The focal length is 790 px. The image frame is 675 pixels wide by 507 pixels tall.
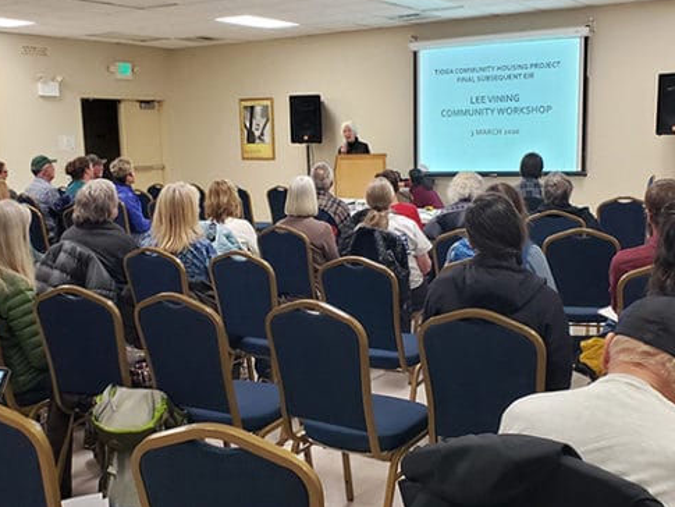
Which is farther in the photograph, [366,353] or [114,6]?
[114,6]

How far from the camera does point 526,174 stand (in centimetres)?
726

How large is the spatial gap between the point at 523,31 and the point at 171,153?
6.73 metres

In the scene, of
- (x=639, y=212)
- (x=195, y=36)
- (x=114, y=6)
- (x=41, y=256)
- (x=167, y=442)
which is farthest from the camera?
(x=195, y=36)

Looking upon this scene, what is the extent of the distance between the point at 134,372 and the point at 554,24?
27.0ft

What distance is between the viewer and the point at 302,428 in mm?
3040

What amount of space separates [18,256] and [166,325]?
2.61ft

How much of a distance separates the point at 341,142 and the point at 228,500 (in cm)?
1063

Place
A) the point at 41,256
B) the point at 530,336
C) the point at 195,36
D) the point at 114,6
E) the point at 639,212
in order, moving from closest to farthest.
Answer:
the point at 530,336
the point at 41,256
the point at 639,212
the point at 114,6
the point at 195,36

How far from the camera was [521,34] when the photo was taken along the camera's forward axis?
10132mm

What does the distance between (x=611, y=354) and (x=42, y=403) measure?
2583 mm

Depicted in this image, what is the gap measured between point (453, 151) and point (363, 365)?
28.5 ft

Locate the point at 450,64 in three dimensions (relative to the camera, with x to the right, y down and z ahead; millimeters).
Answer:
(1548, -2589, 10865)

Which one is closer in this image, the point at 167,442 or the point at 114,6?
the point at 167,442

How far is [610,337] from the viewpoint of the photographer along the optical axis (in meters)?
1.73

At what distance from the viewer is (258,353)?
407 centimetres

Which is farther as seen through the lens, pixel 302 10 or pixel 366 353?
pixel 302 10

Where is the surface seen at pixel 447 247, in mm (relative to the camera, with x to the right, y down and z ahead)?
(707, -40, 5089)

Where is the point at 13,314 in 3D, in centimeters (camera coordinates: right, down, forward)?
(-131, 24, 321)

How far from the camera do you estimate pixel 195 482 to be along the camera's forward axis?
1.66 metres

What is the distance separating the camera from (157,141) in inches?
546

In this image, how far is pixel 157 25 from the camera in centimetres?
1062

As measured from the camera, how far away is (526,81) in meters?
10.3
